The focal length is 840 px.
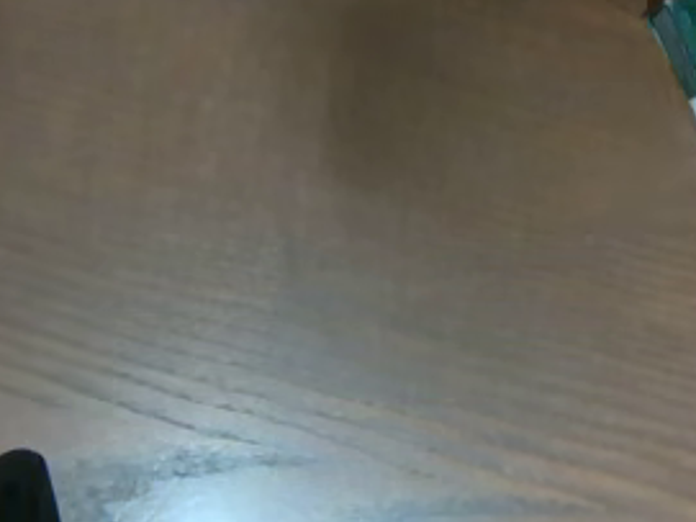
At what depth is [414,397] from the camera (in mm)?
309

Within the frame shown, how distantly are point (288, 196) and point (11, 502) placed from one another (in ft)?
0.719

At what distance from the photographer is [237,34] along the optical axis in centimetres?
30.8

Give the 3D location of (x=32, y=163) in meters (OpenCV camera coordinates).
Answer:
(-0.111, -0.035, 0.308)

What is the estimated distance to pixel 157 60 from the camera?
308 mm

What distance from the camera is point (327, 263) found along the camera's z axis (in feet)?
1.013

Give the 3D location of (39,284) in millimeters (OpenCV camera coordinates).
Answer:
(-107, 7, 308)

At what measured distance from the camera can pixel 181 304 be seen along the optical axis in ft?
1.012

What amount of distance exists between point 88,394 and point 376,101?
0.146m

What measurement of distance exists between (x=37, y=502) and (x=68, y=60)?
0.238 meters

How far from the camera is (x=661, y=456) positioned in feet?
1.019

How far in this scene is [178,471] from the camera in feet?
1.013

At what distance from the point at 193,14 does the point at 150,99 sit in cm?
3.5

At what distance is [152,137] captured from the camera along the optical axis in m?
0.308

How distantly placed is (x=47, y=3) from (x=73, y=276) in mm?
98

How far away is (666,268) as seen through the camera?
31.0 cm

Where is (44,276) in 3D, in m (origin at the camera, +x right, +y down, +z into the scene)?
(-0.105, 0.005, 0.308)
